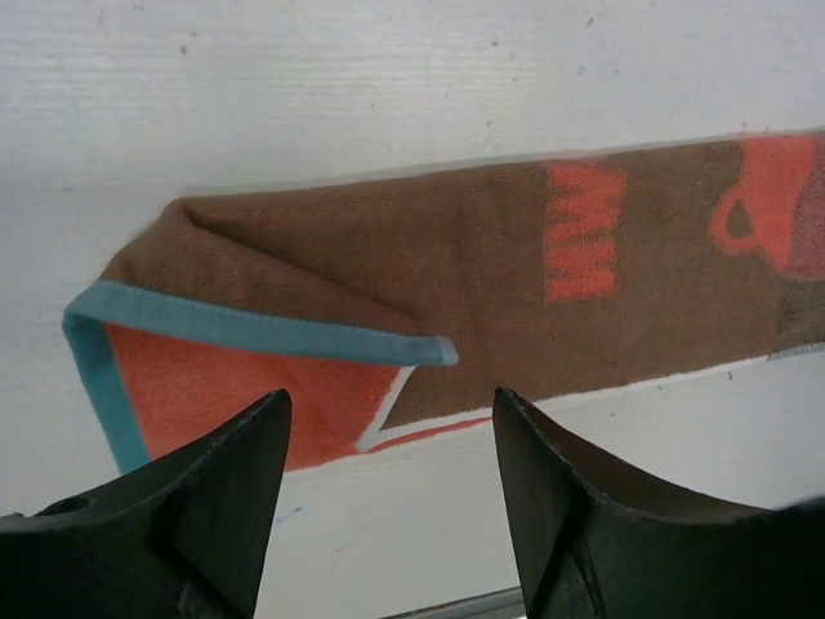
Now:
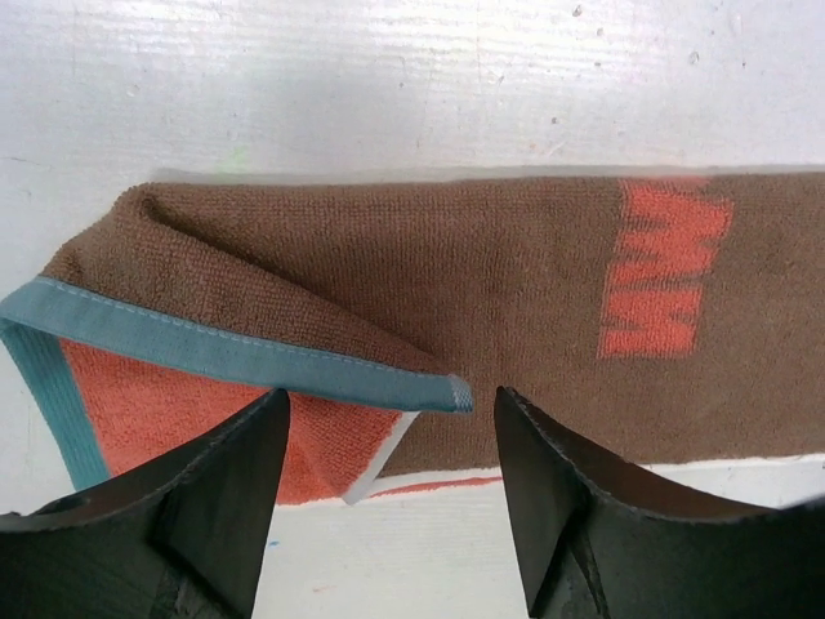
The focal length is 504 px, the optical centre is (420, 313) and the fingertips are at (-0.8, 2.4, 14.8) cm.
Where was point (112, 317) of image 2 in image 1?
[166, 309]
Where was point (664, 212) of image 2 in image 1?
[578, 182]
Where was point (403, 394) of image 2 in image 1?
[402, 354]
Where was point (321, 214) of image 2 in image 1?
[324, 208]
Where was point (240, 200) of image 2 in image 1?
[259, 204]
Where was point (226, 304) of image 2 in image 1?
[257, 291]
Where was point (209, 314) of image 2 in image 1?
[244, 300]
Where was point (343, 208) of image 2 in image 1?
[341, 201]
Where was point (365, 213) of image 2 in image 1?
[358, 203]
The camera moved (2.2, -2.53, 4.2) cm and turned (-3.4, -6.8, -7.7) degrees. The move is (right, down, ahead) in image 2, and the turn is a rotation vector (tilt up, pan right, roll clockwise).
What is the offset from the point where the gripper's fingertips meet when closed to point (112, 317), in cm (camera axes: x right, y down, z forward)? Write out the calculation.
In image 1: (166, 309)
Lens distortion: small
Corrected for the turn = (166, 309) rotated by (3.4, 6.8, 7.7) degrees = (241, 251)
Parallax in x = 241 - 112 = 129 px
Pixels from centre = 241 - 420 = -179 px
Depth = (focal length * move right - pixels from centre * move ahead) / parallax = (504 * 2.2 - (-179) * 4.2) / 129 = (1108.8 - (-751.8)) / 129 = 1860.6 / 129 = 14.4 cm
Right of the camera = (x - centre x) * depth / focal length = (112 - 420) * 14.4 / 504 = -8.8 cm
Down from the camera = (y - centre y) * depth / focal length = (317 - 313) * 14.4 / 504 = 0.1 cm
From the fingertips = (right, down, depth) - fingertips = (-8.8, 0.1, 14.4) - (-0.8, 2.4, 14.8) = (-8.0, -2.3, -0.4) cm
Is that point where the fingertips would close? no
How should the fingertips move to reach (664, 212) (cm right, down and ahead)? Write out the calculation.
In image 1: (578, 182)
Lens distortion: small
Corrected for the turn = (578, 182) rotated by (3.4, 6.8, 7.7) degrees = (669, 171)
Parallax in y = 171 - 212 = -41 px
Pixels from centre = 171 - 313 = -142 px
Depth = (focal length * move down - pixels from centre * move ahead) / parallax = (504 * (-2.53) - (-142) * 4.2) / (-41) = (-1275.12 - (-596.4)) / (-41) = -678.72 / (-41) = 16.6 cm
Right of the camera = (x - centre x) * depth / focal length = (664 - 420) * 16.6 / 504 = 8.0 cm
Down from the camera = (y - centre y) * depth / focal length = (212 - 313) * 16.6 / 504 = -3.3 cm
From the fingertips = (right, down, depth) - fingertips = (8.0, -3.3, 16.6) - (-0.8, 2.4, 14.8) = (8.8, -5.7, 1.8) cm
Is that point where the fingertips would close? no
